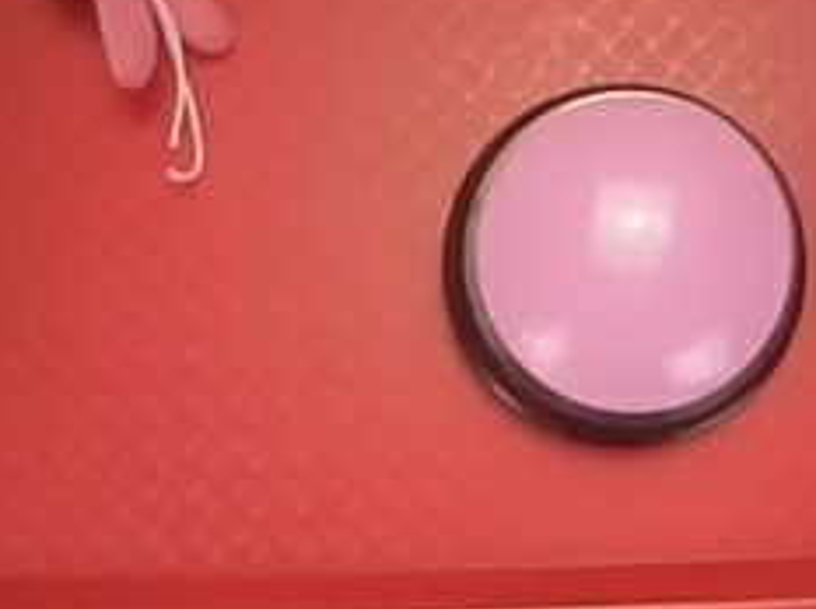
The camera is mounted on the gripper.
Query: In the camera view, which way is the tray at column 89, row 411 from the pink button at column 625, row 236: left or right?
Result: Left
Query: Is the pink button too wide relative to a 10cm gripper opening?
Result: No
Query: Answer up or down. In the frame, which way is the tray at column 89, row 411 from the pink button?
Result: Down
